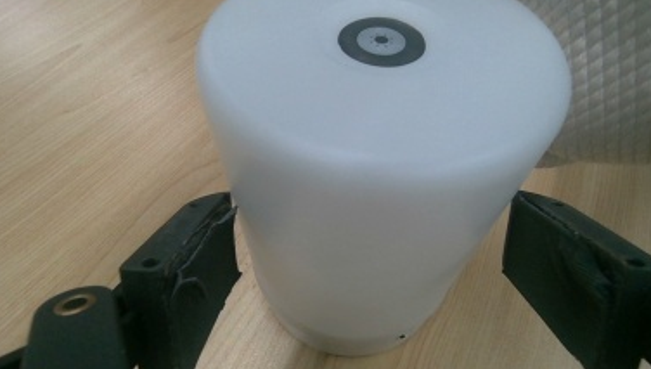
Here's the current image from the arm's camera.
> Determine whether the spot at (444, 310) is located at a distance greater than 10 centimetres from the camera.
Yep.
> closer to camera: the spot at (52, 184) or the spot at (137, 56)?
The spot at (52, 184).
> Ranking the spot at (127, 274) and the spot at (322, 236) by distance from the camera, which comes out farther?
The spot at (322, 236).
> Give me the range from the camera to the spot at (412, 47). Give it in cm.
7.1 centimetres.
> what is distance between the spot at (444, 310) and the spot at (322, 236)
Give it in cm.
10.8 centimetres.
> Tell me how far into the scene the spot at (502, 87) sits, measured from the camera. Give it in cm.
6.6 centimetres.
